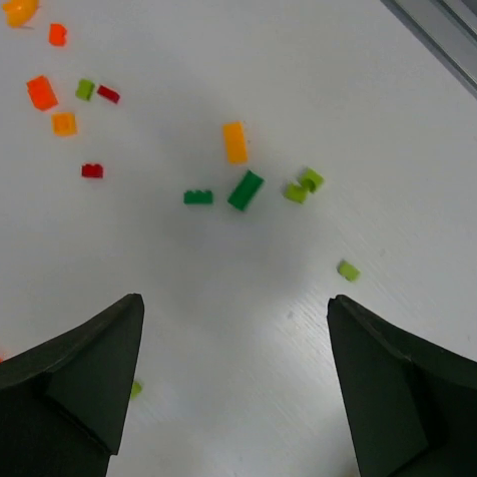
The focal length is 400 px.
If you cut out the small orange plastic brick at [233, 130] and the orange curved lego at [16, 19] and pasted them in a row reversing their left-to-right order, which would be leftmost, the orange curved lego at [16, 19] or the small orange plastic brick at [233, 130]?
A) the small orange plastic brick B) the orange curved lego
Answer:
A) the small orange plastic brick
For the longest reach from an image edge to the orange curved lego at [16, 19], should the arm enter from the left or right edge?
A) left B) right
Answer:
B) right
